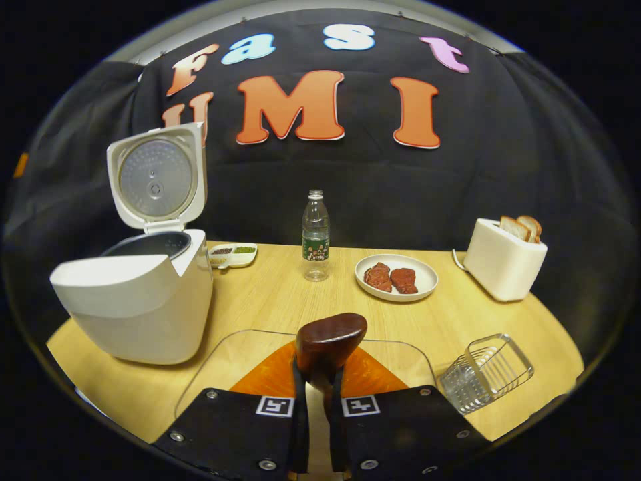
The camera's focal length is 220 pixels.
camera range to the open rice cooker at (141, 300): 16 centimeters
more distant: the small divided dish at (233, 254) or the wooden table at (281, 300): The small divided dish
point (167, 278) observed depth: 20 centimeters
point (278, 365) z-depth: 10 centimeters
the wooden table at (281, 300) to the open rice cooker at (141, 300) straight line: 30 centimeters
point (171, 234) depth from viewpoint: 37 centimeters
